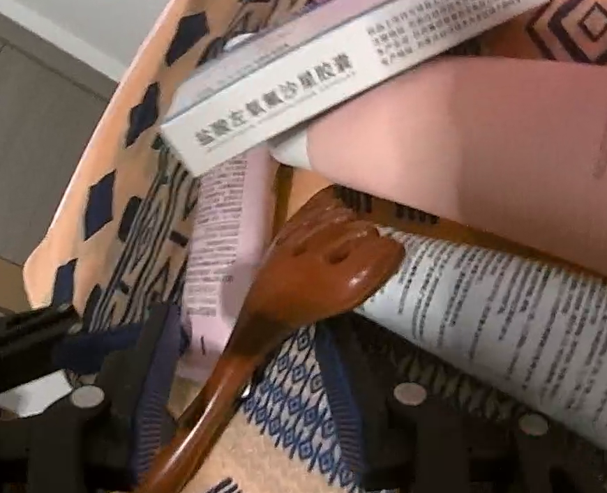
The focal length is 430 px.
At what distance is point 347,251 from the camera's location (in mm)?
96

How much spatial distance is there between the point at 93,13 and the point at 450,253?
1173 mm

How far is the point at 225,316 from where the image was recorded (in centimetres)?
14.3

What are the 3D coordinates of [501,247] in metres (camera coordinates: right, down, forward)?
(0.048, 0.001, 0.097)

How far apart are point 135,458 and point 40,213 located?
1357mm

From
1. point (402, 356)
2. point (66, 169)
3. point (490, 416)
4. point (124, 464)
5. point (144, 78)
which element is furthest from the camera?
point (66, 169)

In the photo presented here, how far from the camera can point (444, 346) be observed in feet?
0.292

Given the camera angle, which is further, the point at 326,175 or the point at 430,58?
the point at 326,175

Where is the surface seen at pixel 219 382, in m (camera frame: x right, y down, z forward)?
(-0.025, 0.043, 0.129)

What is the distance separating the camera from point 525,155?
7.9 cm

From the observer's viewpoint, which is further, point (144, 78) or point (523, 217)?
point (144, 78)

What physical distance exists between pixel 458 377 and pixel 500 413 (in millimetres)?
15

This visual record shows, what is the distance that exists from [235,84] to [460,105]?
0.179 ft

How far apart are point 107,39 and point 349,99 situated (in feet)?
4.112

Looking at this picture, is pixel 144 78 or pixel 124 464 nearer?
pixel 124 464

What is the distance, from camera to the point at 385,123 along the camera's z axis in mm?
105

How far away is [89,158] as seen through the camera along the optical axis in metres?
0.401

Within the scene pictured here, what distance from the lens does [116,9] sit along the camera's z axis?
2.806ft

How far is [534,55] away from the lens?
109 millimetres

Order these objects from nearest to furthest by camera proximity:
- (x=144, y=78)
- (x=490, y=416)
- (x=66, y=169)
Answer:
(x=490, y=416), (x=144, y=78), (x=66, y=169)

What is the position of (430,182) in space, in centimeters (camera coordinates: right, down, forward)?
(3.0, -1.4, 9.7)

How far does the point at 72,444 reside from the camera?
6.0 cm

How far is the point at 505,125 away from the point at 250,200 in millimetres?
92
